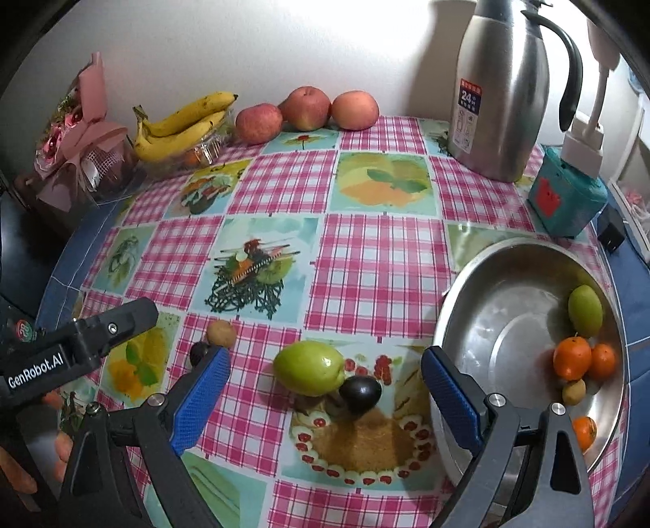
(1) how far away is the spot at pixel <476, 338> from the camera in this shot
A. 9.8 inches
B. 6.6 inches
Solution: B. 6.6 inches
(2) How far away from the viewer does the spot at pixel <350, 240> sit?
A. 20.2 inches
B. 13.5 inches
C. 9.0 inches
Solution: C. 9.0 inches
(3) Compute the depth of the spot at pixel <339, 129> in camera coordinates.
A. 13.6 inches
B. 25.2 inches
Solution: A. 13.6 inches
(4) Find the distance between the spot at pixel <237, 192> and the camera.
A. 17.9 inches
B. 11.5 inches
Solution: B. 11.5 inches
